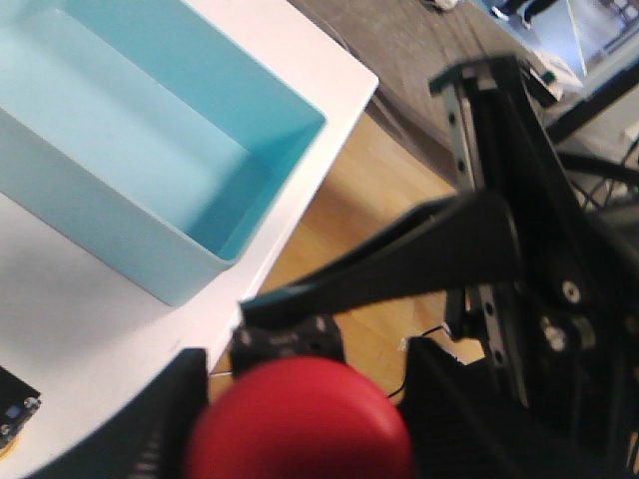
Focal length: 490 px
Operator: Is the blue box at pixel 151,161 less than 90 centimeters out from the lens? Reply YES or NO.
Robot: YES
Operator: In the actual world, the blue box at pixel 151,161 is how far from the red button at pixel 301,424 (centimeters)? Roughly is fine.
Robot: Around 43 centimeters
Operator: What's the distance to the point at 496,351 from the camera position (centimeters)? Roughly is fine.
Robot: Around 19 centimeters
Operator: Need depth of the red button at pixel 301,424 from the camera. Give it in centimeters. Roughly is fine.
Robot: Around 9 centimeters
Operator: So is the point at 275,456 further from the camera than 4.7 centimeters, would you say? Reply YES or NO.
Robot: YES
Operator: How far into the scene is the point at 179,365, counting from the camera (centimeters)? Roughly is fine.
Robot: Around 10 centimeters
Operator: Which has the larger distance to the camera, the point at 319,375 or the point at 218,106?
Robot: The point at 218,106
